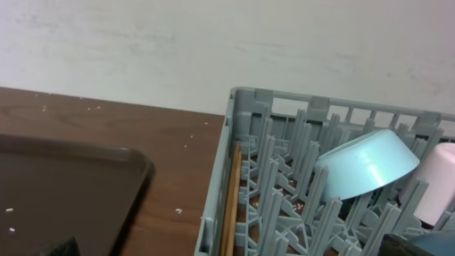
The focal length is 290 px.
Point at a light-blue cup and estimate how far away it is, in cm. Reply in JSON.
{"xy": [371, 161], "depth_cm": 29.8}
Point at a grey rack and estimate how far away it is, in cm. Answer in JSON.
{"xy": [284, 141], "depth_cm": 50.4}
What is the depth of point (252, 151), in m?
0.476
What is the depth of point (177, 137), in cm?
50.6
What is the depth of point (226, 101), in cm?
60.0
